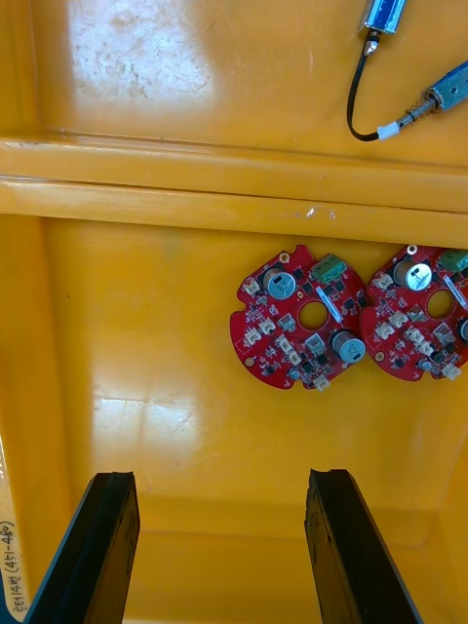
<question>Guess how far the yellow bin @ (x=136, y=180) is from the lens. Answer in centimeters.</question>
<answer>16.1</answer>
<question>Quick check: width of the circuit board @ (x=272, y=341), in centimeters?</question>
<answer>8.0</answer>
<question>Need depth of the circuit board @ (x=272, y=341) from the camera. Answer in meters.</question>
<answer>0.243</answer>
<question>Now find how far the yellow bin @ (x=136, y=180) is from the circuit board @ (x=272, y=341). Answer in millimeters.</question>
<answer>131</answer>
